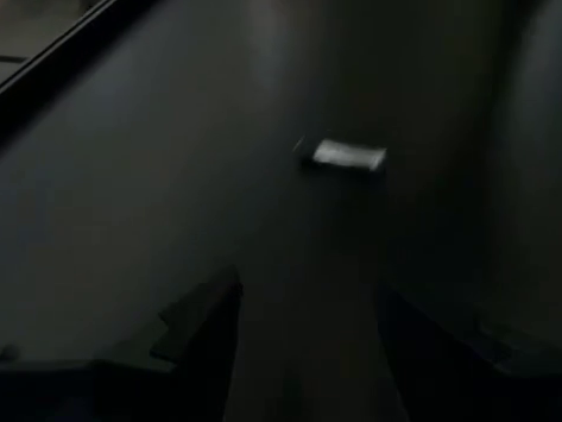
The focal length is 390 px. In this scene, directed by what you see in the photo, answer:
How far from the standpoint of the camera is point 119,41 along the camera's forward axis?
350 millimetres

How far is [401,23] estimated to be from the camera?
0.277m

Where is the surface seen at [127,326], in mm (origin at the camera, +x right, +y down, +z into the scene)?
(-68, 51, 166)

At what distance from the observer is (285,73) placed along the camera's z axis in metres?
0.265

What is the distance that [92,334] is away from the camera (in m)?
0.167

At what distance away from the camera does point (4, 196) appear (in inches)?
9.42

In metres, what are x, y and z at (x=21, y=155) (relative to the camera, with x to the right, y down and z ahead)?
(-0.184, -0.040, 0.264)

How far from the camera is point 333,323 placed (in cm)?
15.2

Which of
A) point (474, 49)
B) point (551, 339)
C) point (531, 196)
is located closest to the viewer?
point (551, 339)

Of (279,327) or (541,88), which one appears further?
(541,88)

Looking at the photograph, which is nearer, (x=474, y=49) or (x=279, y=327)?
(x=279, y=327)

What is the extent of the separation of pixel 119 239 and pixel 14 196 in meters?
0.096

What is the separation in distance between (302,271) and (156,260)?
0.238ft

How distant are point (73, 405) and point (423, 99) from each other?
22.9 cm

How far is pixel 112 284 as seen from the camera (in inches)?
7.15

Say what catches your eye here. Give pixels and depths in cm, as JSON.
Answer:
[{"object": "silvery battery", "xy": [347, 155], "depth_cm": 20.4}]

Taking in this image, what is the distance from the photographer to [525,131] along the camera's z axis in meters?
0.195

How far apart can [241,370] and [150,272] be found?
0.222 feet
